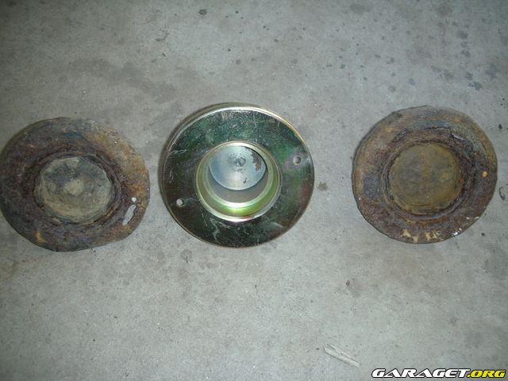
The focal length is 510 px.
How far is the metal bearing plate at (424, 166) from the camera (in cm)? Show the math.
Edges: (351, 174), (497, 174)
Physical span: about 15.7 cm
Span in the image = 497 - 351 = 146 px
Distance = focal length * physical span / span in the image = 510 * 15.7 / 146 = 54.8 cm
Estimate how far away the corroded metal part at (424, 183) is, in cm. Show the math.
Edges: (351, 175), (497, 175)
Physical span: about 15.7 cm
Span in the image = 497 - 351 = 146 px
Distance = focal length * physical span / span in the image = 510 * 15.7 / 146 = 54.8 cm
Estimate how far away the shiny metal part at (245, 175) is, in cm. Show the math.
Edges: (158, 175), (314, 175)
Physical span: about 16.2 cm
Span in the image = 314 - 158 = 156 px
Distance = focal length * physical span / span in the image = 510 * 16.2 / 156 = 53.0 cm
